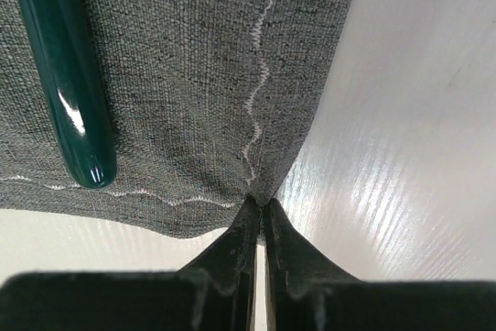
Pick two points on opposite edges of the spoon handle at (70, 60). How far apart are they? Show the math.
Real span ≈ 1.6 cm
Endpoints: (37, 69), (94, 55)
Span in pixels = √((94 − 37)² + (69 − 55)²) = 59 px
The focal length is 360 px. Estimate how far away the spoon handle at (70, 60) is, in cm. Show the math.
Distance from the camera = focal length × real span / span in pixels = 360 × 1.6 / 59 = 9.8 cm
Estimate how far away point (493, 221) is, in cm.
16.6
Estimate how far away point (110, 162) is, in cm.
12.1
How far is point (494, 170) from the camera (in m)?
0.140
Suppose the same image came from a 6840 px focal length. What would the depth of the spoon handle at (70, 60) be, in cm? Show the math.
Distance from the camera = focal length × real span / span in pixels = 6840 × 1.6 / 59 = 185.5 cm
